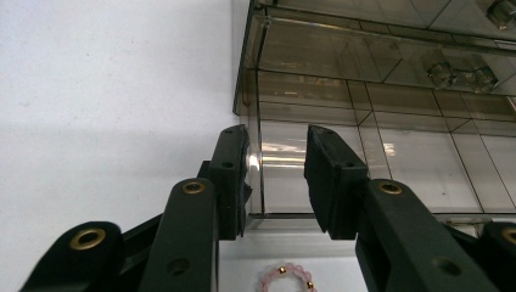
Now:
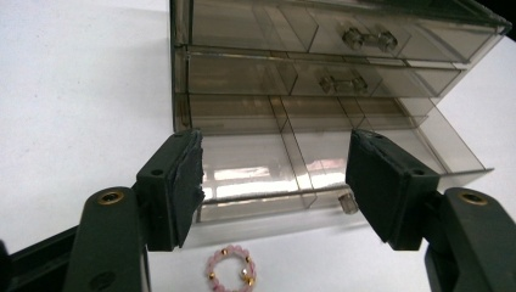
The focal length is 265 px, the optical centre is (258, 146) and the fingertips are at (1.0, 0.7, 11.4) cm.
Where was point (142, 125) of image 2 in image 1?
[198, 100]
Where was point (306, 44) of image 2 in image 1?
[426, 17]
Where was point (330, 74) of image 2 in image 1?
[445, 60]
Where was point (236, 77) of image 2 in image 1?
[320, 53]
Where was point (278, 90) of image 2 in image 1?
[369, 75]
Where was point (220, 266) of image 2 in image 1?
[275, 285]
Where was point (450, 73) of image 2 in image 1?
out of view
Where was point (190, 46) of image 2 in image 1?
[272, 9]
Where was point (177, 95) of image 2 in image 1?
[244, 69]
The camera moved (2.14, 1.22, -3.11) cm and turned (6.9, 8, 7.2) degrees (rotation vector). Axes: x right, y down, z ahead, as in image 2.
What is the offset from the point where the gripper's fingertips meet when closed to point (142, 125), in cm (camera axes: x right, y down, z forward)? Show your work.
In image 1: (198, 100)
Lens distortion: small
With the camera's turn undone = (198, 100) rotated by (-6.9, -8, -7.2) degrees = (155, 141)
Shift in y = 141 − 125 = 16 px
Pixels from centre = 141 − 146 = -5 px
Depth = (focal length × move down − pixels from centre × move ahead) ÷ shift = (265 × 1.22 − (-5) × (-3.11)) ÷ 16 = (323.3 − 15.55) ÷ 16 = 307.75 ÷ 16 = 19.2 cm
Right of the camera = (x − centre x) × depth ÷ focal length = (142 − 258) × 19.2 ÷ 265 = -8.4 cm
Down from the camera = (y − centre y) × depth ÷ focal length = (125 − 146) × 19.2 ÷ 265 = -1.5 cm
Offset = (right, down, depth) − fingertips = (-8.4, -1.5, 19.2) − (1.0, 0.7, 11.4) = (-9.4, -2.2, 7.8) cm
Between the fingers? no
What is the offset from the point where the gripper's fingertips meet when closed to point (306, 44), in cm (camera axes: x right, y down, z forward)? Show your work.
In image 1: (426, 17)
Lens distortion: small
With the camera's turn undone = (426, 17) rotated by (-6.9, -8, -7.2) degrees = (358, 46)
Shift in x = 358 − 306 = 52 px
Pixels from centre = 358 − 258 = 100 px
Depth = (focal length × move right − pixels from centre × move ahead) ÷ shift = (265 × 2.14 − 100 × (-3.11)) ÷ 52 = (567.1 − (-311)) ÷ 52 = 878.1 ÷ 52 = 16.9 cm
Right of the camera = (x − centre x) × depth ÷ focal length = (306 − 258) × 16.9 ÷ 265 = 3.1 cm
Down from the camera = (y − centre y) × depth ÷ focal length = (44 − 146) × 16.9 ÷ 265 = -6.5 cm
Offset = (right, down, depth) − fingertips = (3.1, -6.5, 16.9) − (1.0, 0.7, 11.4) = (2.1, -7.2, 5.5) cm
Between the fingers? no
